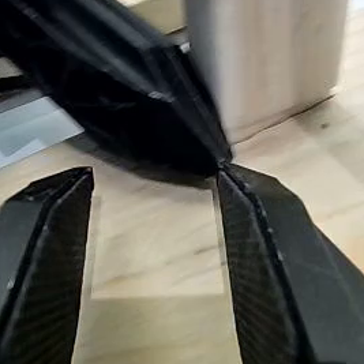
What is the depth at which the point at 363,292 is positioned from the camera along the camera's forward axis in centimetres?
6.2

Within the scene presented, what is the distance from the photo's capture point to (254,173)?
3.75 inches

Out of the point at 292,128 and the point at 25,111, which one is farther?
the point at 25,111

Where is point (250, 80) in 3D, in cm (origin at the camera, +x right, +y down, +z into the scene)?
(1.9, -2.8, 11.5)

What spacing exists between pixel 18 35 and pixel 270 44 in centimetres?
7.0

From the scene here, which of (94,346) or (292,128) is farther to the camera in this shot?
(292,128)

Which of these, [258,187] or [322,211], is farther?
[322,211]

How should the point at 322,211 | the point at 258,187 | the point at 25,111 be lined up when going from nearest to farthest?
the point at 258,187 < the point at 322,211 < the point at 25,111

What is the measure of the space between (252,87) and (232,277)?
2.10 inches

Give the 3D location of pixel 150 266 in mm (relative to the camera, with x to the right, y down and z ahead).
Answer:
(-8, 21, 103)

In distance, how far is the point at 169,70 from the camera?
106 millimetres

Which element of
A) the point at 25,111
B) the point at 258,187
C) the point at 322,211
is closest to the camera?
the point at 258,187

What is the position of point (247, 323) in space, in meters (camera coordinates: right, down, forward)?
(0.012, 0.026, 0.079)

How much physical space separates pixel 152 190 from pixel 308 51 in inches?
2.30

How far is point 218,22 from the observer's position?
103mm

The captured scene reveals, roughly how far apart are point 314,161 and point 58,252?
7.3 centimetres

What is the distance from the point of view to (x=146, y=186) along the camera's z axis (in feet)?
0.388

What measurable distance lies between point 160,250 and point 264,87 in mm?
54

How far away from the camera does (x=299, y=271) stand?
0.206ft

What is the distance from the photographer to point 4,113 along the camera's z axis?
0.179 metres

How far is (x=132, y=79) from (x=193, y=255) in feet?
0.153

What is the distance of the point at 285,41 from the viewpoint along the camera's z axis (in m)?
0.113

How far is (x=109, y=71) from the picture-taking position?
0.342ft
